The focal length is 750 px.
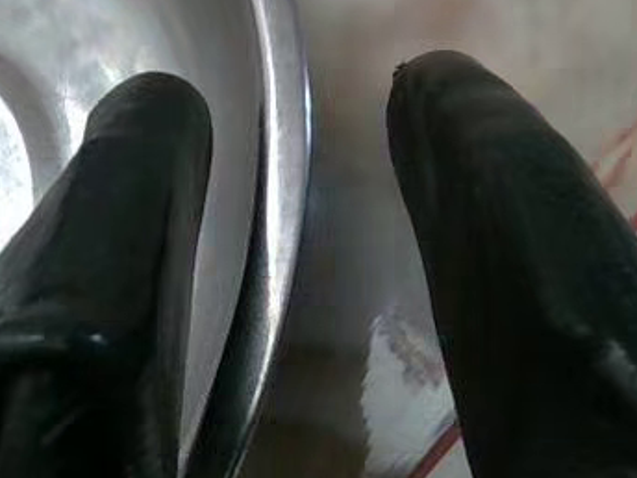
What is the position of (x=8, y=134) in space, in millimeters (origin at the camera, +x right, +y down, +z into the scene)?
(-60, -20, 139)

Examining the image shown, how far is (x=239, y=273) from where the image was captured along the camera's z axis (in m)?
0.10

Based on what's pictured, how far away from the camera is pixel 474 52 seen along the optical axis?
133 mm

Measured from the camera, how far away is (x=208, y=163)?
0.293 feet

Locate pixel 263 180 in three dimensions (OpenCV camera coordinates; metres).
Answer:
(-0.007, -0.007, 0.093)

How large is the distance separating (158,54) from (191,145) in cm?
6.1

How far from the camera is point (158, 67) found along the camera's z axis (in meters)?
0.13

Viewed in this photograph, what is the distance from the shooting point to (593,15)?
13.2 cm

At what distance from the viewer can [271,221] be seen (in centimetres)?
9.0

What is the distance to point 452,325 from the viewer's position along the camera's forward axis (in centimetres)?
7.7

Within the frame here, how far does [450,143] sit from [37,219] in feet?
0.13

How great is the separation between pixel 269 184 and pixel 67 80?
0.225ft

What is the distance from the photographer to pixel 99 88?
0.14 meters

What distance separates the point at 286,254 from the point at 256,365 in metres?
0.01

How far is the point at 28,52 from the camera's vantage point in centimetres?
14.4

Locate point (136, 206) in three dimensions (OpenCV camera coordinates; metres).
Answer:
(-0.016, -0.003, 0.066)
